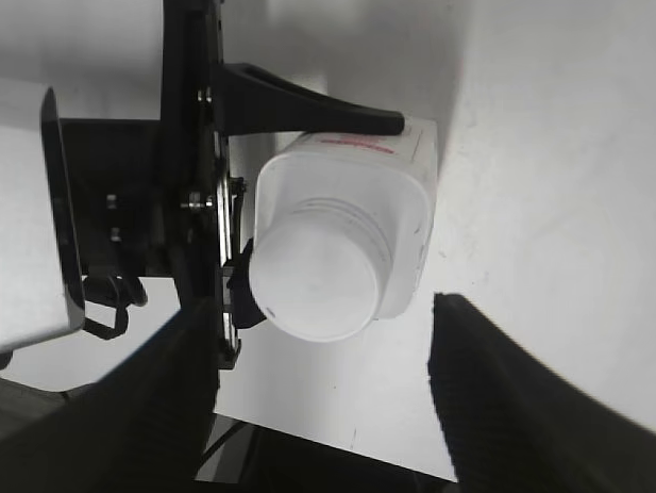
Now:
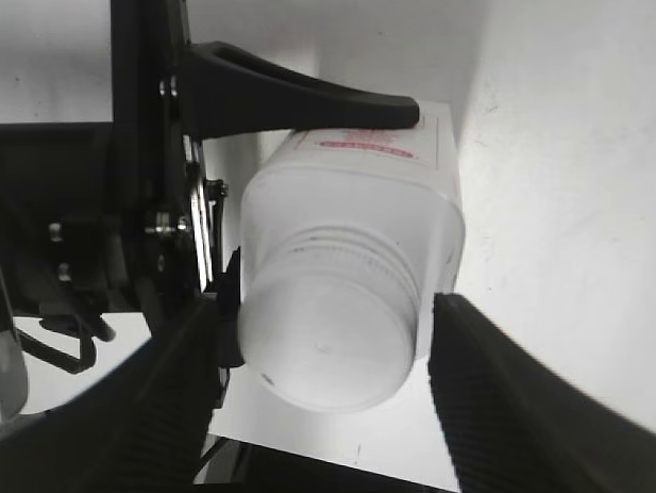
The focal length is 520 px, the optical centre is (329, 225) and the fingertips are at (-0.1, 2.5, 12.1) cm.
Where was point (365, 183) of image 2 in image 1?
[352, 168]
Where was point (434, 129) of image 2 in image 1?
[417, 136]
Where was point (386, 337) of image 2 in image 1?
[361, 279]
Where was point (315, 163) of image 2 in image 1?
[314, 153]
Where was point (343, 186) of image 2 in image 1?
[335, 170]
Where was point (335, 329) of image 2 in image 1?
[323, 270]
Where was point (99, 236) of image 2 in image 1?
[145, 205]
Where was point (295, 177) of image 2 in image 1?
[298, 162]
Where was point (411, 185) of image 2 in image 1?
[389, 170]
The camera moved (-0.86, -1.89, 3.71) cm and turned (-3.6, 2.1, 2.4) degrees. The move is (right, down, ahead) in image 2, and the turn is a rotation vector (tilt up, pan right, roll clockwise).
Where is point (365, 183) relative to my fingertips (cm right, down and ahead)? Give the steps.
Same point in image 1: (352, 168)
Lens distortion: small
With the camera's turn undone = (352, 168) rotated by (3.6, -2.1, -2.4) degrees = (330, 134)
Disparity in y = 134 - 183 = -49 px
Pixels from centre = 134 - 225 = -91 px
Depth = (focal length * move down - pixels from centre * move ahead) / disparity = (520 * (-1.89) - (-91) * 3.71) / (-49) = (-982.8 - (-337.61)) / (-49) = -645.19 / (-49) = 13.2 cm
Right of the camera = (x - centre x) * depth / focal length = (365 - 329) * 13.2 / 520 = 0.9 cm
Down from the camera = (y - centre y) * depth / focal length = (183 - 225) * 13.2 / 520 = -1.1 cm
From the fingertips = (right, down, depth) - fingertips = (0.9, -1.1, 13.2) - (-0.1, 2.5, 12.1) = (1.0, -3.6, 1.1) cm
Between the fingers? no
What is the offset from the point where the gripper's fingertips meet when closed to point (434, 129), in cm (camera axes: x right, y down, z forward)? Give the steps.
Same point in image 1: (417, 136)
Lens distortion: small
With the camera's turn undone = (417, 136) rotated by (3.6, -2.1, -2.4) degrees = (394, 99)
Disparity in x = 394 - 434 = -40 px
Pixels from centre = 394 - 329 = 65 px
Depth = (focal length * move right - pixels from centre * move ahead) / disparity = (520 * (-0.86) - 65 * 3.71) / (-40) = (-447.2 - 241.15) / (-40) = -688.35 / (-40) = 17.2 cm
Right of the camera = (x - centre x) * depth / focal length = (434 - 329) * 17.2 / 520 = 3.5 cm
Down from the camera = (y - centre y) * depth / focal length = (129 - 225) * 17.2 / 520 = -3.2 cm
From the fingertips = (right, down, depth) - fingertips = (3.5, -3.2, 17.2) - (-0.1, 2.5, 12.1) = (3.6, -5.7, 5.1) cm
Between the fingers? no
